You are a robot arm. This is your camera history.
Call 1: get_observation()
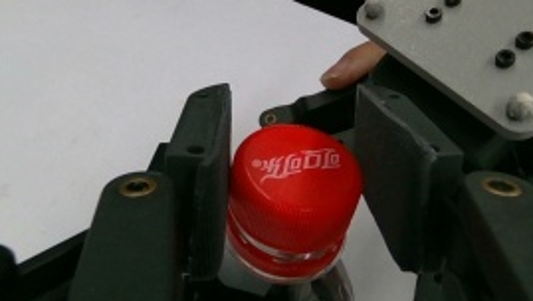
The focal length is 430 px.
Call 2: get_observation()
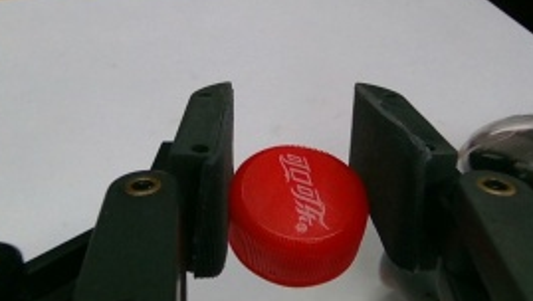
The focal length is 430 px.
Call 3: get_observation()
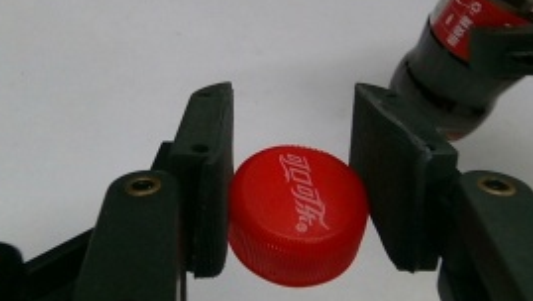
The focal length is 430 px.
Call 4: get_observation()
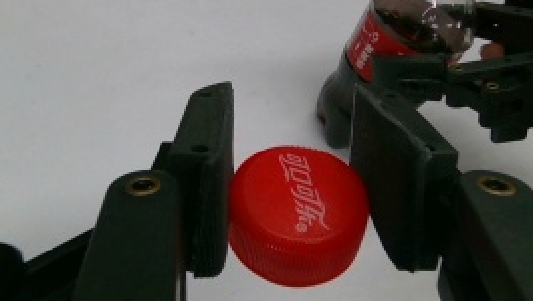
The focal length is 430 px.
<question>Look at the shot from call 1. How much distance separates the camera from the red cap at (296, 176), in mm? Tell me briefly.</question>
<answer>96 mm.</answer>
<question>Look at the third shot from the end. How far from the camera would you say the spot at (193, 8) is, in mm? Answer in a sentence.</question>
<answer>It's roughly 404 mm from the lens.</answer>
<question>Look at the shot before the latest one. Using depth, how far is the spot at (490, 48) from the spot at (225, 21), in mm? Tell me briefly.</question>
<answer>Around 216 mm, point to point.</answer>
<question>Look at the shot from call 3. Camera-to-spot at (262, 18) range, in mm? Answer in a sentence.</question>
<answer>It's about 368 mm away.</answer>
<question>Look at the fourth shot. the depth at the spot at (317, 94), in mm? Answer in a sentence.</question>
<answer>That's 331 mm.</answer>
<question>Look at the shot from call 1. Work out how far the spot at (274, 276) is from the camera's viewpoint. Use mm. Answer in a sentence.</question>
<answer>Its depth is about 109 mm.</answer>
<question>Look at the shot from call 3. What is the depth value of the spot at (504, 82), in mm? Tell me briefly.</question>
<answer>Depth: 223 mm.</answer>
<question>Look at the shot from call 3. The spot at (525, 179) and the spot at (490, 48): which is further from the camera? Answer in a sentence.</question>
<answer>The spot at (525, 179) is deeper.</answer>
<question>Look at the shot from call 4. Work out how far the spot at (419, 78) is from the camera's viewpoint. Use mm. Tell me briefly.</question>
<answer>215 mm.</answer>
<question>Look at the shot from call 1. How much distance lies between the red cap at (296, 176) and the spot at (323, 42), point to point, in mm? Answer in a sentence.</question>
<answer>They're about 425 mm apart.</answer>
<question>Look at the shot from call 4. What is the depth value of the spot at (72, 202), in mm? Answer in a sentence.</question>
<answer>Its depth is about 231 mm.</answer>
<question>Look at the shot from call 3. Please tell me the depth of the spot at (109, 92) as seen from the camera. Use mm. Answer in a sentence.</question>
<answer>The camera is 282 mm from the spot at (109, 92).</answer>
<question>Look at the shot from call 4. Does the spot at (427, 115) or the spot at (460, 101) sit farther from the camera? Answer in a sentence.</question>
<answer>It's the spot at (427, 115).</answer>
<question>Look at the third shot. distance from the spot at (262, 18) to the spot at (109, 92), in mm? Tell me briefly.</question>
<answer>152 mm or so.</answer>
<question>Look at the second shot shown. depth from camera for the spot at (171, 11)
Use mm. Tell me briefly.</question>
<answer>Roughly 396 mm.</answer>
